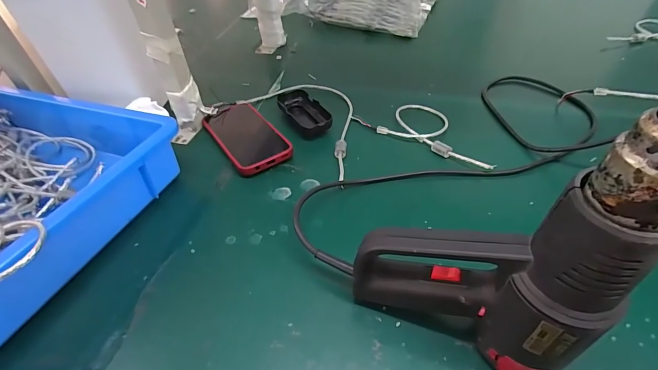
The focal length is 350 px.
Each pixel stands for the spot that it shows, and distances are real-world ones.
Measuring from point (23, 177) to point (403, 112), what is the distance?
518 millimetres

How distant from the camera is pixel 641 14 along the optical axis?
118.6 centimetres

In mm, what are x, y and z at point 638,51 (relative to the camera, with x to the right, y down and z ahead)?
(1016, -438, 1154)

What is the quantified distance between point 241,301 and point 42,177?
315mm

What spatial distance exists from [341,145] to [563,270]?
0.335m

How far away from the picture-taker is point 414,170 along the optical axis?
1.571 ft

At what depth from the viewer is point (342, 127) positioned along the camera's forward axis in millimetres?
539

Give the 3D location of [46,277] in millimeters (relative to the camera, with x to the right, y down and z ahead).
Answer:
(-260, 85, 323)

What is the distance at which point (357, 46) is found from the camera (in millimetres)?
780

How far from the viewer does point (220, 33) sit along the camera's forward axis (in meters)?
0.838

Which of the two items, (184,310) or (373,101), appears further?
(373,101)

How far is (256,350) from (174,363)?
7.0cm

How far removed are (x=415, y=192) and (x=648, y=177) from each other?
297mm

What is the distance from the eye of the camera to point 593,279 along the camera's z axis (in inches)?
7.70

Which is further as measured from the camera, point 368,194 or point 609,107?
point 609,107

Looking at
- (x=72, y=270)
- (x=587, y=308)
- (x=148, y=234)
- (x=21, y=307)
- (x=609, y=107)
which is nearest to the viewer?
(x=587, y=308)

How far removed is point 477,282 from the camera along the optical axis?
0.881ft

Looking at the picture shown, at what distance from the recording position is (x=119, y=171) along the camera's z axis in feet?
1.190

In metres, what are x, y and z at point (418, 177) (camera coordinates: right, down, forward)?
(0.119, -0.010, 0.466)

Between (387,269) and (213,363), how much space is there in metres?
0.171

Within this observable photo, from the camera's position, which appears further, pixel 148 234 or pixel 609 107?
pixel 609 107

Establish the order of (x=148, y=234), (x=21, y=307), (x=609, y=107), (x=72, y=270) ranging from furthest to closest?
(x=609, y=107)
(x=148, y=234)
(x=72, y=270)
(x=21, y=307)

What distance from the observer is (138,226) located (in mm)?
413
